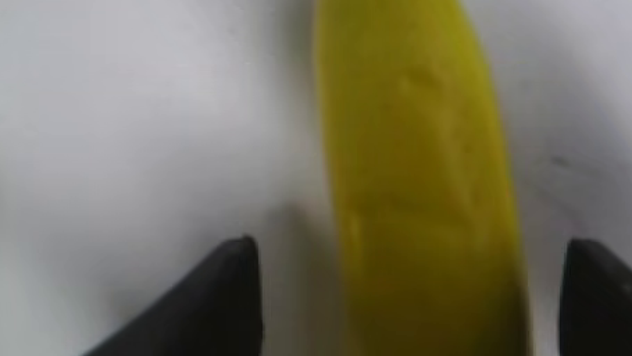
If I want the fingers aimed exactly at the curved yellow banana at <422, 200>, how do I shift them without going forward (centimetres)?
0.2 centimetres right, then 2.3 centimetres up.

